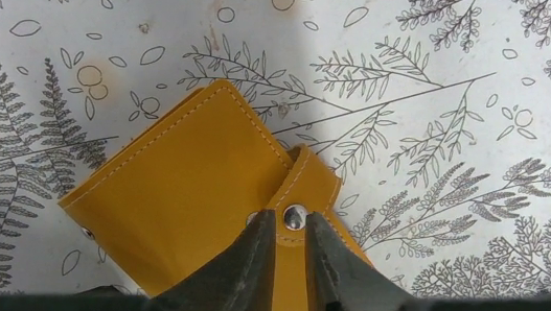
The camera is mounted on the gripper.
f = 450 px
The camera depth at point <471, 99> is 19.1cm.
Comparing point <161, 214> with point <269, 233>, the object at greater depth is point <161, 214>.
In this image, the depth of point <109, 198> is roughly 16.4cm.
In this image, the depth of point <156, 120> is roughly 17.8cm.
